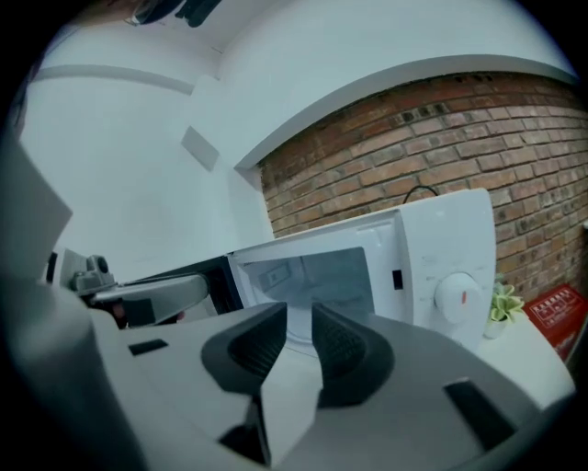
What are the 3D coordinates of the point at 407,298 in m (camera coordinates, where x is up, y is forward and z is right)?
(-0.065, 0.111, 0.113)

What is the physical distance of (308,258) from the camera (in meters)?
0.519

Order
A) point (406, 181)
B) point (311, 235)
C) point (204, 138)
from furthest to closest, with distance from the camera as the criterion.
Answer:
point (204, 138) > point (406, 181) > point (311, 235)

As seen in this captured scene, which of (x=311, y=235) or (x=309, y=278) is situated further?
(x=309, y=278)

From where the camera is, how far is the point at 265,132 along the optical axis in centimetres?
47.2

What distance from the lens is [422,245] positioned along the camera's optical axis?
86 mm

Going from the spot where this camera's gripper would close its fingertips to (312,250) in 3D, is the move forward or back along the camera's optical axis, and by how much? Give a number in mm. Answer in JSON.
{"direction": "forward", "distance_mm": 76}

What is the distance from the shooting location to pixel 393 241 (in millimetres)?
124

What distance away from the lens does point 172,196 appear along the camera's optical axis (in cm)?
49.2

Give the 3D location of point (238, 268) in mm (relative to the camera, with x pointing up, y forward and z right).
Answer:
(-79, 310, -138)

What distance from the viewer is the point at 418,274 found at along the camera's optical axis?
90mm

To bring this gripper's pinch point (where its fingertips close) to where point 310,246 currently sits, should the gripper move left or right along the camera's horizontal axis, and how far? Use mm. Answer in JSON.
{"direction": "right", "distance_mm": 25}

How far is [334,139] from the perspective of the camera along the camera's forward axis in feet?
1.559

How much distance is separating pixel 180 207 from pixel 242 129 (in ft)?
1.517

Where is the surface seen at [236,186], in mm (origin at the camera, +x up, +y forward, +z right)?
(236, 622, -291)

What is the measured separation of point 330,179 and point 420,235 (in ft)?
1.581

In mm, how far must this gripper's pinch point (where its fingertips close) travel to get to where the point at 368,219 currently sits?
112

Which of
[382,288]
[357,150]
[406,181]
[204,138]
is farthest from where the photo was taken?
[204,138]

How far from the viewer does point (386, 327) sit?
59 millimetres

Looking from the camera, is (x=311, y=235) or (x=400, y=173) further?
(x=400, y=173)

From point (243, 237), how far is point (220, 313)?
1.224 feet

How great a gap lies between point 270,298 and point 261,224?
39.6 cm

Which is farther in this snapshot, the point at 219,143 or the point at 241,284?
the point at 219,143

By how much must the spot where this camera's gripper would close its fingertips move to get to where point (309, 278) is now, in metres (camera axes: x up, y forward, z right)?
(-0.115, 0.415, 0.056)

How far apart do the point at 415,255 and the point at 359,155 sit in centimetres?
48.0

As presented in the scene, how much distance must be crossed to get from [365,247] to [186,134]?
2.880ft

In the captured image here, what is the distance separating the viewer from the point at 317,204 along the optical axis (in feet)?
1.846
